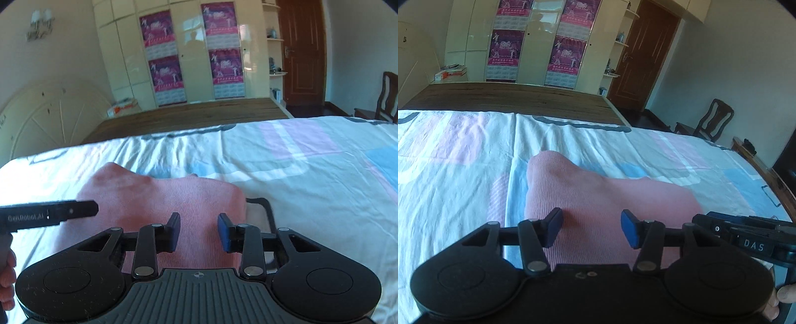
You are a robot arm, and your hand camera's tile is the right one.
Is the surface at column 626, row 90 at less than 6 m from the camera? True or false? True
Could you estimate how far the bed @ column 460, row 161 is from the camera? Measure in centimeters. 23.7 cm
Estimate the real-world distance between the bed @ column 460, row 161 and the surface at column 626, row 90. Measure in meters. 3.143 m
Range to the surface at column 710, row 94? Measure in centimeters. 205.5 cm
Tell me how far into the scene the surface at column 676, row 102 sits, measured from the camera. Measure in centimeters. 268.7 cm
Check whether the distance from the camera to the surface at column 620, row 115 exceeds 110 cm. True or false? True
